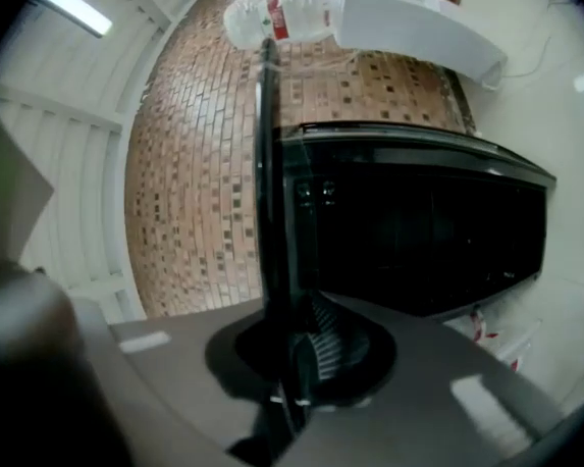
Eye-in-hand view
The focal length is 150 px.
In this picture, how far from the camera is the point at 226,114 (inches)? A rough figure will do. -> 25
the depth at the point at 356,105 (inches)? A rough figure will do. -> 20
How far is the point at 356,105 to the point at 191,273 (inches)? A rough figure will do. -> 47
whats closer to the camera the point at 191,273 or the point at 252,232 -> point at 252,232
